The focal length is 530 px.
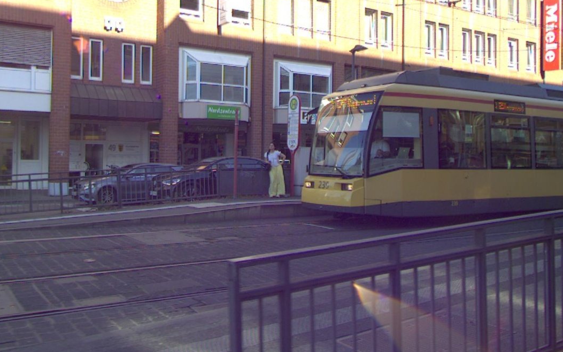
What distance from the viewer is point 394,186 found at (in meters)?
11.4

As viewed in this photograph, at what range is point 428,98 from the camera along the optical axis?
11.8 meters

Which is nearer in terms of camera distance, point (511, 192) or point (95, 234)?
point (95, 234)

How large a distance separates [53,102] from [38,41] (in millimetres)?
2442

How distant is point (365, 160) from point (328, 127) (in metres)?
1.47

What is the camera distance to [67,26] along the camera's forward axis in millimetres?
20288

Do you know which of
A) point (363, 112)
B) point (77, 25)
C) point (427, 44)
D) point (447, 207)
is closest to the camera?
point (363, 112)

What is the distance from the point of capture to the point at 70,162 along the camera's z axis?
77.8ft

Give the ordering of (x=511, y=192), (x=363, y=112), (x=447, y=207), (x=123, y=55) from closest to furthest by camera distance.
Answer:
(x=363, y=112)
(x=447, y=207)
(x=511, y=192)
(x=123, y=55)

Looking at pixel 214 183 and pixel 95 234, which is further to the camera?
pixel 214 183

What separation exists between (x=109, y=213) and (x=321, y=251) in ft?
16.9

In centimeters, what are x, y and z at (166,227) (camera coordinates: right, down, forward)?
(-235, 101, 1055)

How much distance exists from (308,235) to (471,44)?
2993 centimetres

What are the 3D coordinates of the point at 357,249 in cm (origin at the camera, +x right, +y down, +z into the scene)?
(120, 113, 884)

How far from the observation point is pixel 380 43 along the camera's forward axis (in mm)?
31425

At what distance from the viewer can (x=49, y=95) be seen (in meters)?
20.1

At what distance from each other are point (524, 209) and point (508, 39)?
94.7 feet

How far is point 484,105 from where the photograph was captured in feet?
42.3

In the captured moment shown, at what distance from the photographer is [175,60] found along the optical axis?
23299mm

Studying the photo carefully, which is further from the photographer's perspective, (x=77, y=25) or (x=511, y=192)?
(x=77, y=25)

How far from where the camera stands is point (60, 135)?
20316mm

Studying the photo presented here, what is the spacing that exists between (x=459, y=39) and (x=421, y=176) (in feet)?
88.9

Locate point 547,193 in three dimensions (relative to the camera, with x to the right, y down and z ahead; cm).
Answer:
(674, 40, 1447)
